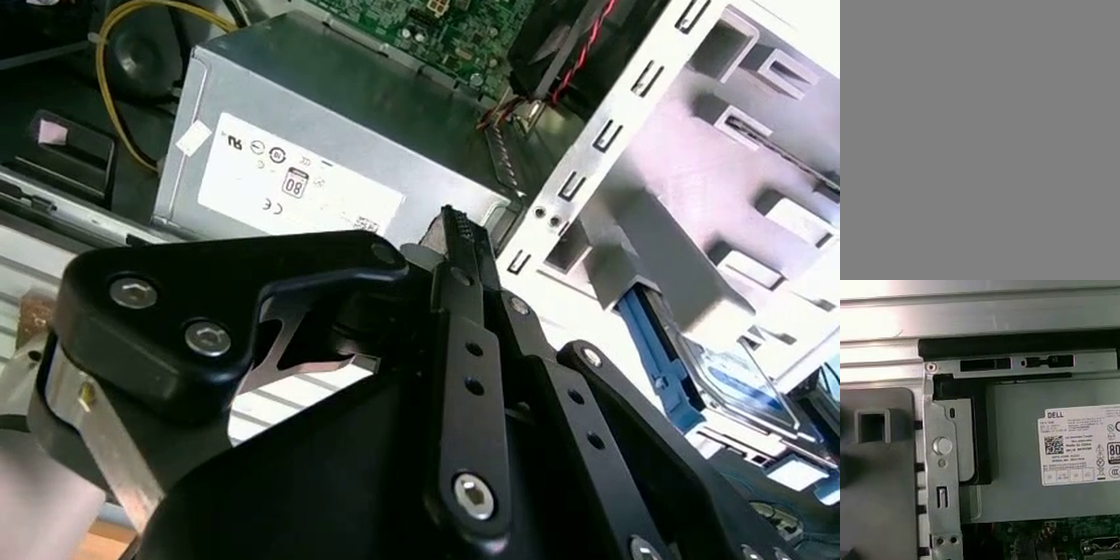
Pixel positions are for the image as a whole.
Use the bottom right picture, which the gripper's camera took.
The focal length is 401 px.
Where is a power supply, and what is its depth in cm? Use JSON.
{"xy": [1092, 448], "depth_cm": 22.2}
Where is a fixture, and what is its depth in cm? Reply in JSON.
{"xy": [889, 485], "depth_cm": 37.0}
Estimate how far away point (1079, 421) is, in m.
0.222
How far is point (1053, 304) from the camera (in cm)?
38.3
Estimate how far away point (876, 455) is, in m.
0.370
